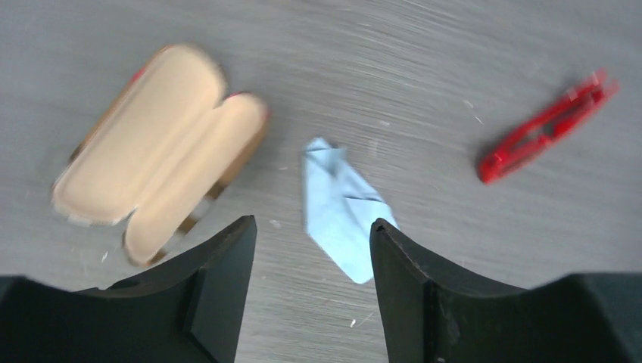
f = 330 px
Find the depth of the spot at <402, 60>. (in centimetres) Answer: About 30.4 cm
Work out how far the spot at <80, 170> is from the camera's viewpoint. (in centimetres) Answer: About 25.6 cm
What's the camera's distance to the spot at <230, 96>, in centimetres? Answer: About 28.6 cm
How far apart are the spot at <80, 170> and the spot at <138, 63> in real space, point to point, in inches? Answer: About 3.9 in
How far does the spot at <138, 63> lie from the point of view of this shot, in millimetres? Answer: About 274 mm
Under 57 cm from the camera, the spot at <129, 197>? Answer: Yes
